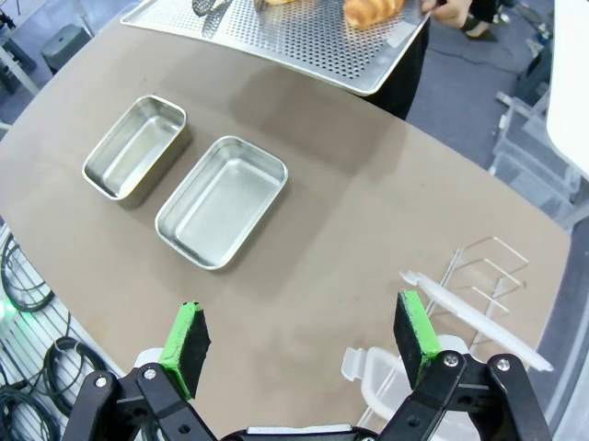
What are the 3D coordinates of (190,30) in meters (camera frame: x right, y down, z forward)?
(-0.136, -0.256, 0.370)

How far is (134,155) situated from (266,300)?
34.9 cm

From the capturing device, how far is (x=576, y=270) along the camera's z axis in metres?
1.306

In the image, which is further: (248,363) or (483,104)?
(483,104)

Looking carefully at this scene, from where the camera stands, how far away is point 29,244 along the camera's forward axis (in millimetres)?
502

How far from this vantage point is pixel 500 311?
1.419ft

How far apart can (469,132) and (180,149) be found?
155.7cm

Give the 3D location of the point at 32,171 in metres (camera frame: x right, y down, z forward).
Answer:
(-0.562, -0.120, 0.555)

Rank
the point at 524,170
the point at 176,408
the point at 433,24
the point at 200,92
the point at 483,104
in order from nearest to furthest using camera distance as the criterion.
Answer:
the point at 176,408 < the point at 200,92 < the point at 524,170 < the point at 483,104 < the point at 433,24

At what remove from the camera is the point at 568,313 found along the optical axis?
4.067 ft

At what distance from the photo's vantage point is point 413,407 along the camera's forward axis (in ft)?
0.237

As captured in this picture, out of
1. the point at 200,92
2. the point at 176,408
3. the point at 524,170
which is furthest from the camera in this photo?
the point at 524,170

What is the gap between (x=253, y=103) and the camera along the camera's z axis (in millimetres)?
567

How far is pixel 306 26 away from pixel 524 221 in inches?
18.07

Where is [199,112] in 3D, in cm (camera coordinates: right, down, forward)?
(-17.3, -20.8, 56.7)

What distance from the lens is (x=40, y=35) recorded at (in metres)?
1.812

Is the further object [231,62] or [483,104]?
[483,104]

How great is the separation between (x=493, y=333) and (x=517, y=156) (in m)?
1.528

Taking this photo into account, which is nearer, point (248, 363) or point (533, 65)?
point (248, 363)

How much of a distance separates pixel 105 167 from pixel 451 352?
23.83 inches

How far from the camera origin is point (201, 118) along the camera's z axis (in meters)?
0.561

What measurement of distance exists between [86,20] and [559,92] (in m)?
2.570

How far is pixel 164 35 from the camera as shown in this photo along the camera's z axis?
0.654 m
